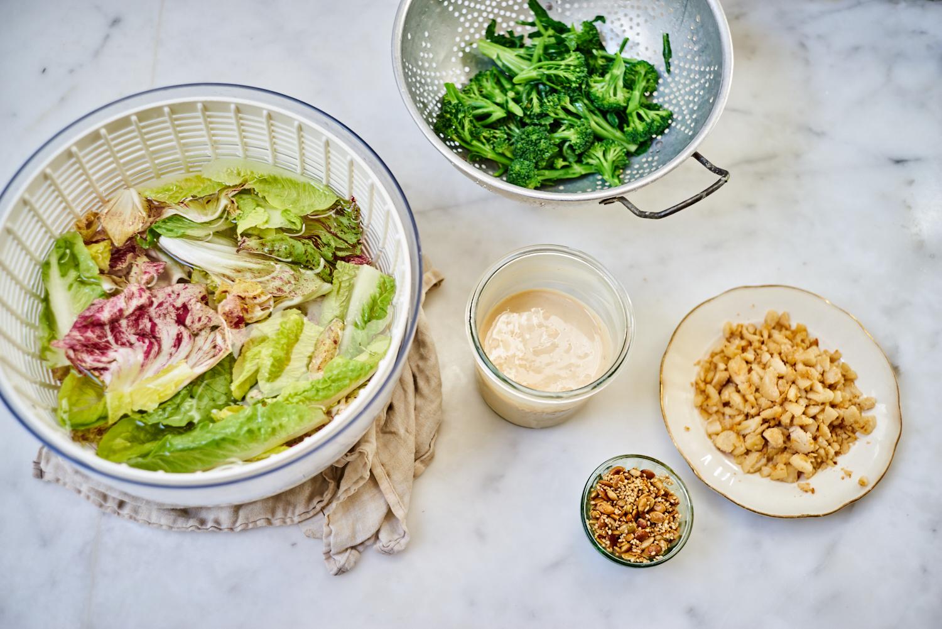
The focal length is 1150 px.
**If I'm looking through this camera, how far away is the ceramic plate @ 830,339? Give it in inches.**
Approximately 29.9 inches.

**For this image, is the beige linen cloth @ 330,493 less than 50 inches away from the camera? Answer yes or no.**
yes

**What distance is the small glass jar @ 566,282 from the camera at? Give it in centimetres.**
I'd estimate 73.9 centimetres.

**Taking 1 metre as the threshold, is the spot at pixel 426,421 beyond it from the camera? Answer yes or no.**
no

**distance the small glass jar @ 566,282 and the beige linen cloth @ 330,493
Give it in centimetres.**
That's roughly 19.9 centimetres.

